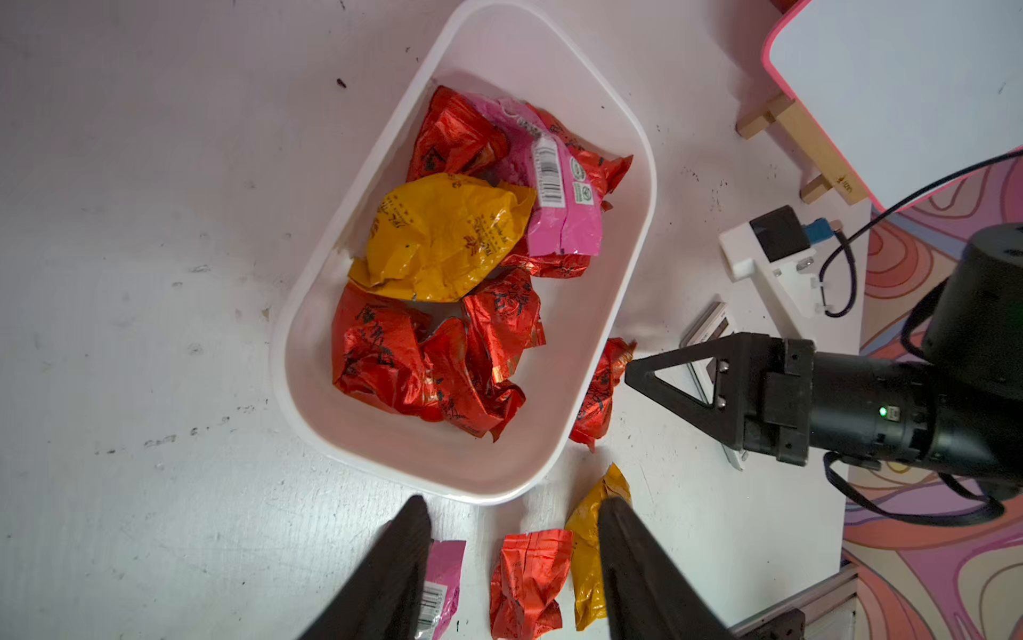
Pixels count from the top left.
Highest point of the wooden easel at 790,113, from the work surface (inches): 2.1
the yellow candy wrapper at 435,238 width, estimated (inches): 2.8
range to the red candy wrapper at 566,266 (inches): 9.4
